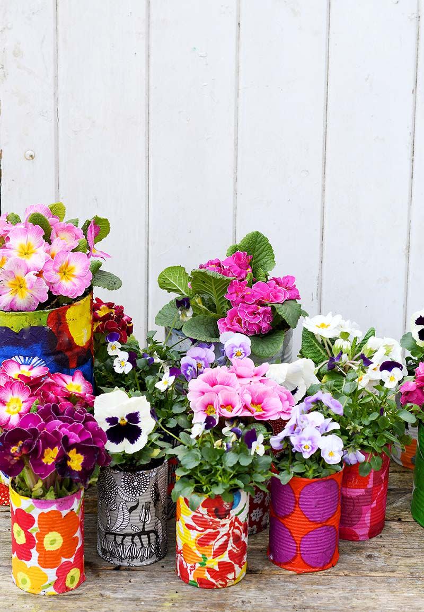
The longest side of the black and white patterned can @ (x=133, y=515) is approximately 0.11 metres.
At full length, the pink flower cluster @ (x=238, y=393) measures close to 0.12 metres.
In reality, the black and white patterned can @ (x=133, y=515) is 0.08 metres wide.
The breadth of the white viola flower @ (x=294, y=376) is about 0.06 metres.
